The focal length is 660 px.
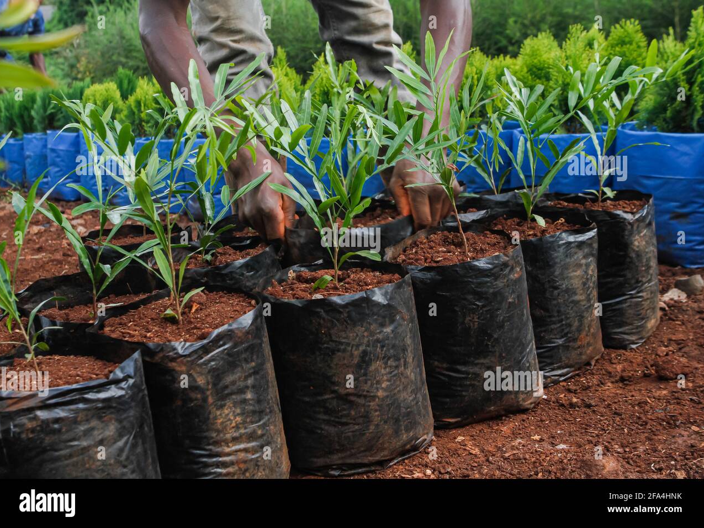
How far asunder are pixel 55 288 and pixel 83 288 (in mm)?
85

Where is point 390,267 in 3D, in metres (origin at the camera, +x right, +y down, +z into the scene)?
(0.11, 0.01, 1.98)

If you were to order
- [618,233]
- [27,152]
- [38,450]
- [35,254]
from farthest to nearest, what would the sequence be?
1. [27,152]
2. [35,254]
3. [618,233]
4. [38,450]

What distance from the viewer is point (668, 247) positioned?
312 cm

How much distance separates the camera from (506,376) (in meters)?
2.07

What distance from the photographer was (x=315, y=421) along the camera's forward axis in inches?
71.9

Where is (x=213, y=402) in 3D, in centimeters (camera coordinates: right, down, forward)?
(-33, 33, 160)

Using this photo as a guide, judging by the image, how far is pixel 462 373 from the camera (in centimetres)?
205

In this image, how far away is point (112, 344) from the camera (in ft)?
5.22

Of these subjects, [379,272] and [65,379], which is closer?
[65,379]

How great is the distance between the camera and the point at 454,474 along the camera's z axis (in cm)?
183

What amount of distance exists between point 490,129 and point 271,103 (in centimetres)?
103

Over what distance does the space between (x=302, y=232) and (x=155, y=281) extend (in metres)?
0.53

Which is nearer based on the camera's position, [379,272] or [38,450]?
[38,450]

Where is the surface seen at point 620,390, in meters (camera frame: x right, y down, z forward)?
(0.90, 0.43, 2.23)

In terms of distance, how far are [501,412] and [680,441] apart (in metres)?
0.51

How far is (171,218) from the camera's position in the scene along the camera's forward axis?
3404 millimetres

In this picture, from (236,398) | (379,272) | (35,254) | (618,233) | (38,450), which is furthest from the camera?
(35,254)

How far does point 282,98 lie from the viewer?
229 centimetres

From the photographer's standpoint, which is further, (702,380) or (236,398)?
(702,380)

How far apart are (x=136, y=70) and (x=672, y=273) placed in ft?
22.4

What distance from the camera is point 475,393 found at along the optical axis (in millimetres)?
2052

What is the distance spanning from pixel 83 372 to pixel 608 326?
75.2 inches
